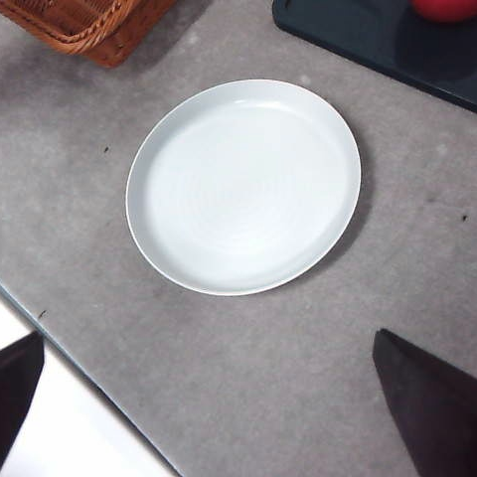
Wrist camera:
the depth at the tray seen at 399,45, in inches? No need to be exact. 14
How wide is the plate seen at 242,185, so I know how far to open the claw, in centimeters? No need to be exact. 19
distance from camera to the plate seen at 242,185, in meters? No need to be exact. 0.36
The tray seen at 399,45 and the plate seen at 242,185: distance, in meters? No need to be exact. 0.17
